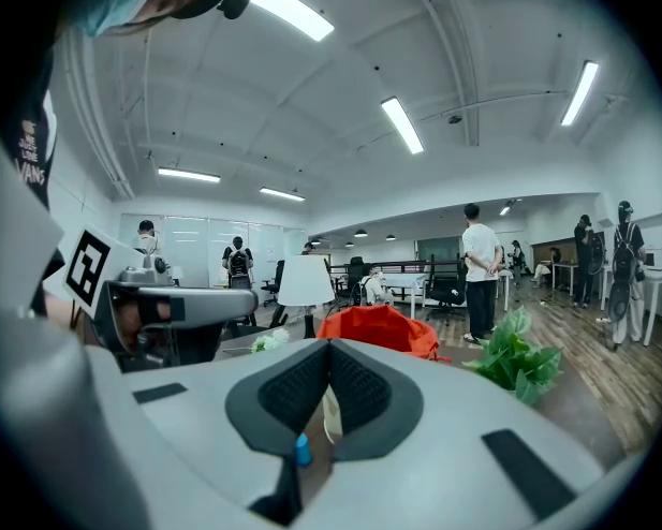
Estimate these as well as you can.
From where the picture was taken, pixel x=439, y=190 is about 2.9 meters away.
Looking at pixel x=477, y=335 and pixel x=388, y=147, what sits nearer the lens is pixel x=477, y=335.
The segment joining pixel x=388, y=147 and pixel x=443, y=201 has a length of 1.7 meters.
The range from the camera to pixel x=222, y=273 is 3.8 meters.
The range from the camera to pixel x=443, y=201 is 2.9 meters.
